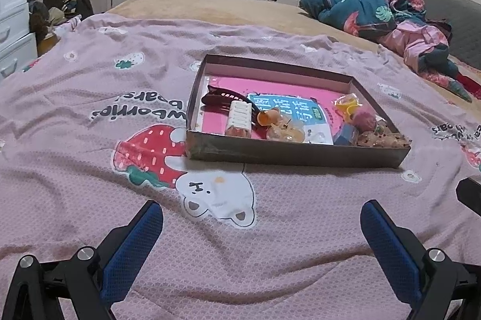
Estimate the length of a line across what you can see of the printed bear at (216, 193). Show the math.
Real size ≈ 7.7 cm
Edges: (176, 189), (254, 197)
Size in pixels = √((254 - 176)² + (197 - 189)²) = 78 px
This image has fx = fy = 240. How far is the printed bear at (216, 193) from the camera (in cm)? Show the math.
Depth = focal length × real size / size in pixels = 240 × 7.7 / 78 = 23.7 cm
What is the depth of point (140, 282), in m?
0.139
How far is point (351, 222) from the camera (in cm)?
22.5
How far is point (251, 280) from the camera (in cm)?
16.5
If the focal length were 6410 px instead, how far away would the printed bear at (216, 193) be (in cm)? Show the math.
Depth = focal length × real size / size in pixels = 6410 × 7.7 / 78 = 632.8 cm
